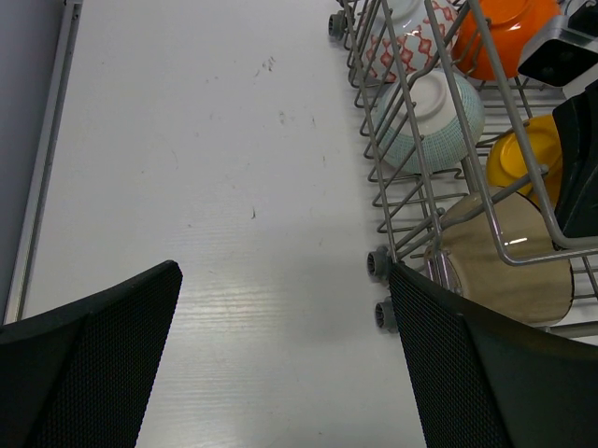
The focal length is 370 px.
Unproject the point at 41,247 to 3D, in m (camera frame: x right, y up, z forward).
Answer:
(-0.263, -0.022, 0.372)

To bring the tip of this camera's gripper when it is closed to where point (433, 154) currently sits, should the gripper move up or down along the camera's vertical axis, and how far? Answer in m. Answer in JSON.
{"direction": "up", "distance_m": 0.085}

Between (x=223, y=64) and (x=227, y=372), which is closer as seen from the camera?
(x=227, y=372)

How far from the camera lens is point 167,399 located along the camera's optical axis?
0.333 metres

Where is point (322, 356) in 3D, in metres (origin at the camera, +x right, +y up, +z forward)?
(0.025, -0.127, 0.358)

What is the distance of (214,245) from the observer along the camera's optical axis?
38.7 centimetres

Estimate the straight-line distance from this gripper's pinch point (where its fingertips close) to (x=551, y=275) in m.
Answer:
0.191

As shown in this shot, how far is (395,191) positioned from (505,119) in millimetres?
187

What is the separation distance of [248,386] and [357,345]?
11.3 centimetres

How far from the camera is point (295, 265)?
0.387 m

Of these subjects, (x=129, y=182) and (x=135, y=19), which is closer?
(x=129, y=182)

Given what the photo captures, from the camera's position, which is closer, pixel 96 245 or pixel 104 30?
pixel 96 245

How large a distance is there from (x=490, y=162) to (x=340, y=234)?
171mm

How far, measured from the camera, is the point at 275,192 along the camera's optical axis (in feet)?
1.361

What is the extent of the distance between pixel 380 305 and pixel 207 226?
0.650ft

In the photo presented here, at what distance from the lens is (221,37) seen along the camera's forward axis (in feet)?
1.603

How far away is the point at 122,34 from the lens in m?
0.477

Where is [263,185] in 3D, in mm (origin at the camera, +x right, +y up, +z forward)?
(-39, 47, 417)

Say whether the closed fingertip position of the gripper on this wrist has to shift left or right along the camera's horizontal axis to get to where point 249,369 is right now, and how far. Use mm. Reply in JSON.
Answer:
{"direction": "left", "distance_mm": 40}

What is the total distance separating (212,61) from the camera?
0.473 meters

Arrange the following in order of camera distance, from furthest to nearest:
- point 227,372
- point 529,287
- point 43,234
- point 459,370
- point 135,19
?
point 135,19
point 43,234
point 227,372
point 529,287
point 459,370

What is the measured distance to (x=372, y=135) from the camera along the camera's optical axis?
374 millimetres

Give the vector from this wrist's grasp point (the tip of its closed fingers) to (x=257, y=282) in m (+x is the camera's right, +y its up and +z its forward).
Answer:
(-0.035, -0.040, 0.229)

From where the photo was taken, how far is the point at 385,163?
429 mm

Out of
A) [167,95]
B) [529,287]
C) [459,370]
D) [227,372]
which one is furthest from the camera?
[167,95]

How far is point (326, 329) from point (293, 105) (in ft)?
0.895

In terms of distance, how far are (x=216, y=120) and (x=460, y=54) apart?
302mm
